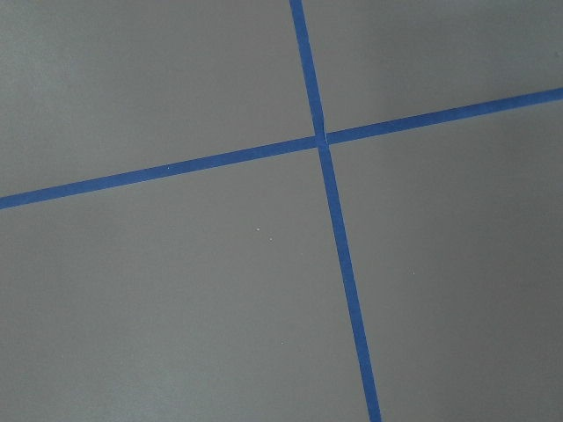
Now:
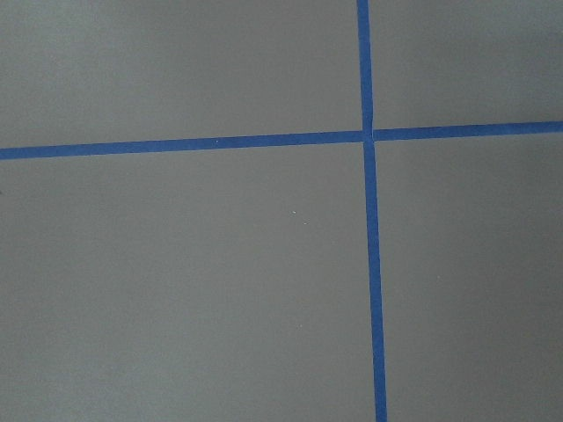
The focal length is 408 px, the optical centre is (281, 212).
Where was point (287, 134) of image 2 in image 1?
[238, 150]
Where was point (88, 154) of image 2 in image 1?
[39, 200]
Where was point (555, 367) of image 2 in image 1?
[545, 347]
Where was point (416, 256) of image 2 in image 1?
[388, 256]
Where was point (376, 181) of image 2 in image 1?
[337, 185]
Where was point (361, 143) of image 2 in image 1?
[315, 149]
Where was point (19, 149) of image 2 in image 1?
out of view
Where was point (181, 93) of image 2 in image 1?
[124, 124]
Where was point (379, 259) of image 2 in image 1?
[351, 265]
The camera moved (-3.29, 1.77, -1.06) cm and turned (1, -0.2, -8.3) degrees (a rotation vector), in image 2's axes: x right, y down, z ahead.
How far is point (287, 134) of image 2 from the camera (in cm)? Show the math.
In image 1: (238, 150)
Lens distortion: small
With the camera's turn undone = (238, 150) rotated by (-1, 0.2, 8.3) degrees = (248, 152)
Shift in x = 248 - 287 = -39 px
Pixels from centre = 248 - 281 = -33 px
Depth = (focal length · move right - pixels from centre · move ahead) / shift = (408 · (-3.29) - (-33) · (-1.06)) / (-39) = (-1342.32 - 34.98) / (-39) = -1377.3 / (-39) = 35.3 cm
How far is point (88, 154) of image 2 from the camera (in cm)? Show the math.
In image 1: (39, 200)
Lens distortion: small
With the camera's turn undone = (39, 200) rotated by (-1, 0.2, 8.3) degrees = (45, 173)
Shift in x = 45 - 88 = -43 px
Pixels from centre = 45 - 281 = -236 px
Depth = (focal length · move right - pixels from centre · move ahead) / shift = (408 · (-3.29) - (-236) · (-1.06)) / (-43) = (-1342.32 - 250.16) / (-43) = -1592.48 / (-43) = 37.0 cm
